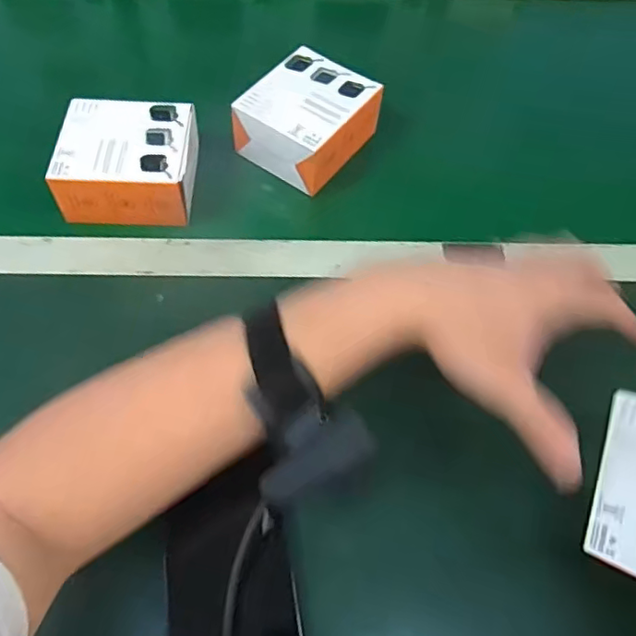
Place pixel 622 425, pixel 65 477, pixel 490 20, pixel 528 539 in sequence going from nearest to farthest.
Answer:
pixel 65 477 < pixel 622 425 < pixel 528 539 < pixel 490 20

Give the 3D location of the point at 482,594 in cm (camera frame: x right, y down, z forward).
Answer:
(10.2, 17.2, 38.6)

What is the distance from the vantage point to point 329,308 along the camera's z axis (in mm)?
321

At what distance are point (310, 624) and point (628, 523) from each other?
197 mm

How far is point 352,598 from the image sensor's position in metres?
0.385

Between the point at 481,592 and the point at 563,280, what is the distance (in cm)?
20.2

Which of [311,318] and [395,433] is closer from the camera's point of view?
[311,318]

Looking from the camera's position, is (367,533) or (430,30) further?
(430,30)

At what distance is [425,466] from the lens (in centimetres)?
40.8

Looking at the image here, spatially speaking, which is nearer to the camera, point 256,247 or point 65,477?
point 65,477

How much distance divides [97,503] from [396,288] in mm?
194

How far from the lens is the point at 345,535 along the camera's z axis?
1.300 ft

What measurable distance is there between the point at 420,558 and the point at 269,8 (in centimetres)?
68.4

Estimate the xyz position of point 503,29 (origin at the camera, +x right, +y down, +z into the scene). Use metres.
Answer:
(0.254, -0.397, 0.771)

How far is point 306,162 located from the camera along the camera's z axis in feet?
1.693

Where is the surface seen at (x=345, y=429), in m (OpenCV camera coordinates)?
(0.015, 0.063, 0.342)

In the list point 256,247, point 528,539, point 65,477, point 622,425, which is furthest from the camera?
point 256,247

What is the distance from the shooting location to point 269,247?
1.641ft

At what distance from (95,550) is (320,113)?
385 millimetres

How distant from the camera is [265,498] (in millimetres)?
337

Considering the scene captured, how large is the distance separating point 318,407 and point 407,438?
106mm

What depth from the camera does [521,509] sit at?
402 mm

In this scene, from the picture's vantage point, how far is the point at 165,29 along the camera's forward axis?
0.723 metres
